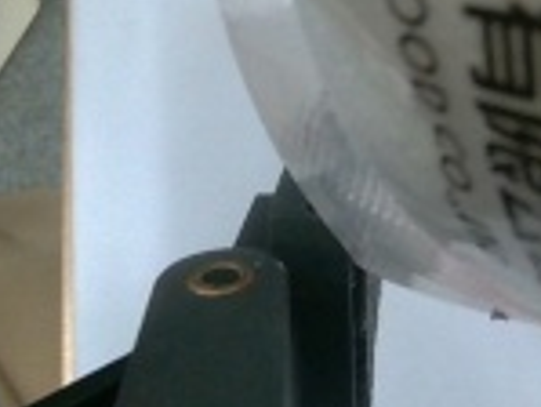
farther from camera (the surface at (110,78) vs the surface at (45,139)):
the surface at (45,139)
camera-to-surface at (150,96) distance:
20.3 cm
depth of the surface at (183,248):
18.2 cm
